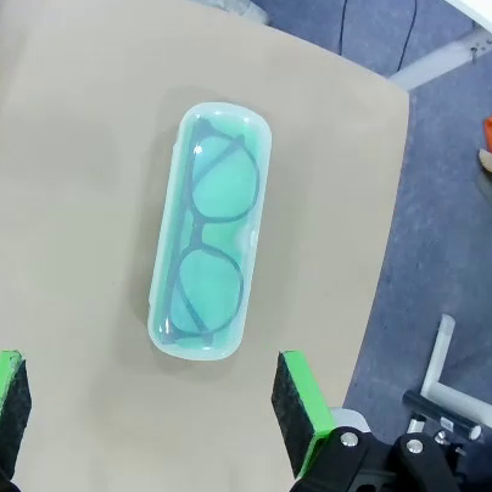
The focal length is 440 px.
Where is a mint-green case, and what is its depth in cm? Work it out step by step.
Pixel: (205, 256)
Edges: (188, 359), (230, 104)
Apparent span = √((230 - 188)² + (359 - 104)²) = 258 px
Actual span ≈ 16.3 cm
Distance from the camera = focal length × actual span / apparent span = 440 × 16.3 / 258 = 27.8 cm
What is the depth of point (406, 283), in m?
1.26
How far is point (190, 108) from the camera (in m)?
0.29
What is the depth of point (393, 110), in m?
0.32
